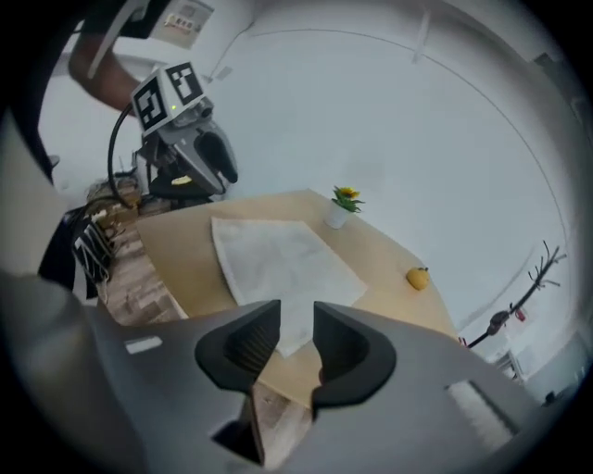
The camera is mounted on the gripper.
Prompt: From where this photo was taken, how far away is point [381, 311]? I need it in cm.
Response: 28.4 centimetres.

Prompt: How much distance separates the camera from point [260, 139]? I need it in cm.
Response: 110.3 centimetres.

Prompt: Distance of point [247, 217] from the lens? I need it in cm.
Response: 37.7 centimetres.

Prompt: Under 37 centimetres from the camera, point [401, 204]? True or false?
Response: False.

